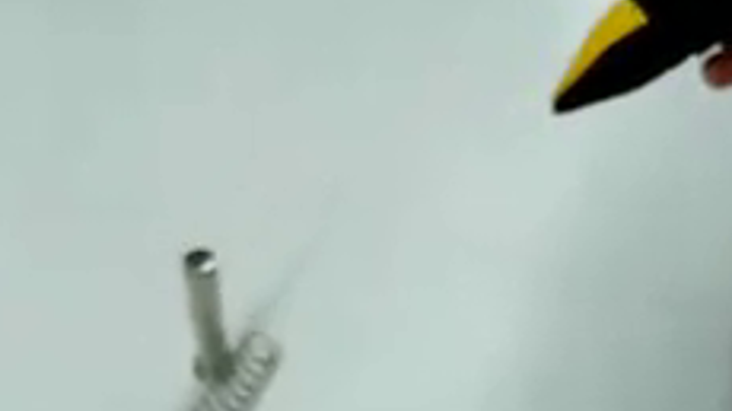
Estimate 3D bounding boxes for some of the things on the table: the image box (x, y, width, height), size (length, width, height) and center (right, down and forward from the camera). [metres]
metal cylinder: [185, 249, 51, 137]; [0.011, 0.011, 0.056]; [-0.054, 0.043, 0.229] m

